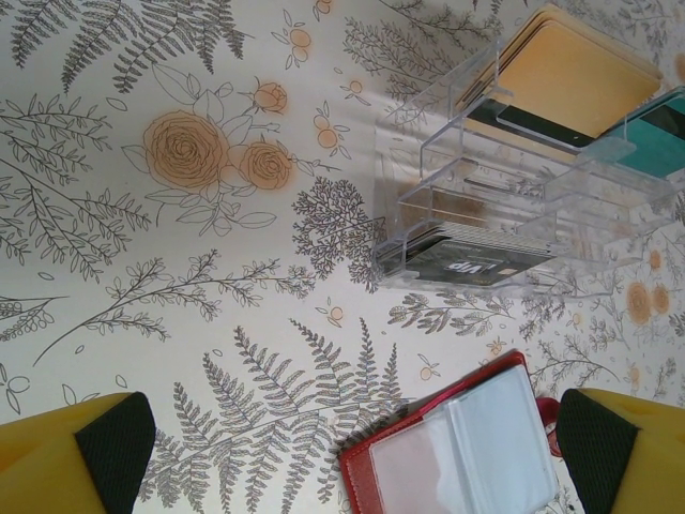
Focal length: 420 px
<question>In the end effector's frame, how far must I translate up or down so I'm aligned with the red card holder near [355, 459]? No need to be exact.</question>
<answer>down by 5 inches</answer>
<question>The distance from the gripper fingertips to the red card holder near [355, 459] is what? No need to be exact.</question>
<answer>~6 inches</answer>
